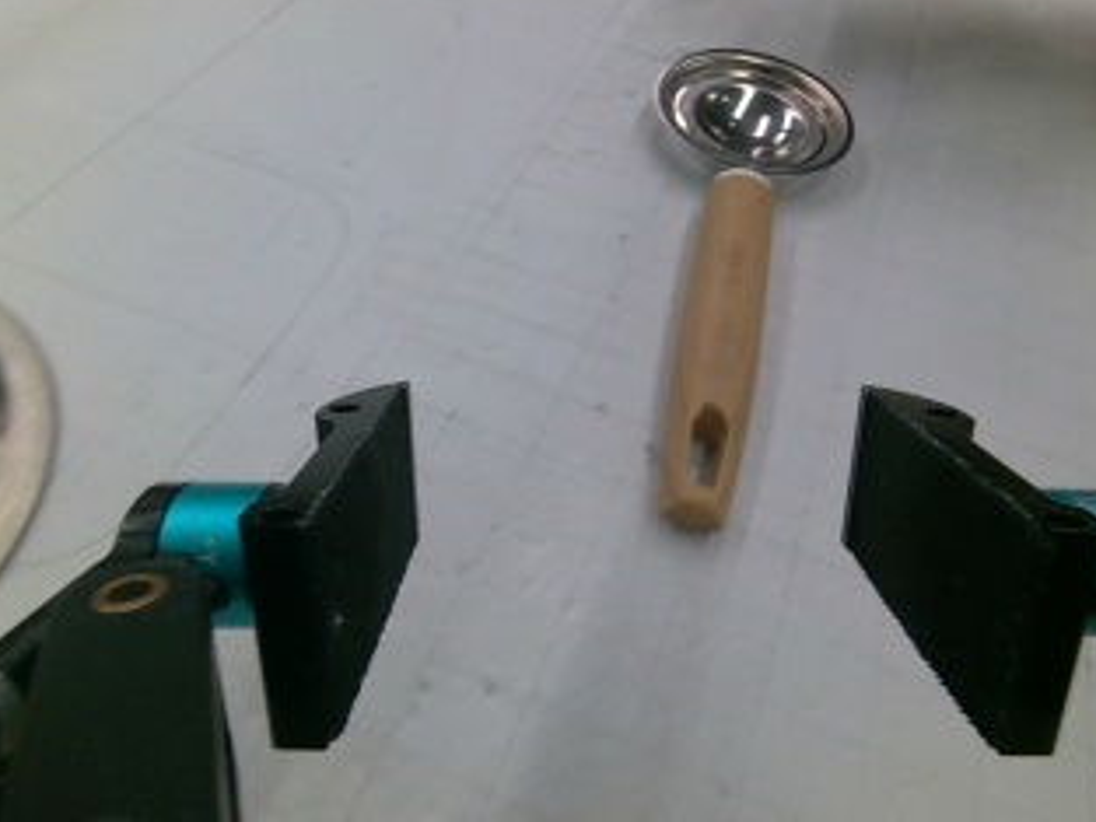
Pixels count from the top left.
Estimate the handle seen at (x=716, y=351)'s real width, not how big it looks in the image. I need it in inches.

0.9 inches.

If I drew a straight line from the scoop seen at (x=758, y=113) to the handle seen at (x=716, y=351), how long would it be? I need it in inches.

5.0 inches.

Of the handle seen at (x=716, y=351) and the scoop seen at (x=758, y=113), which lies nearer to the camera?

The handle.

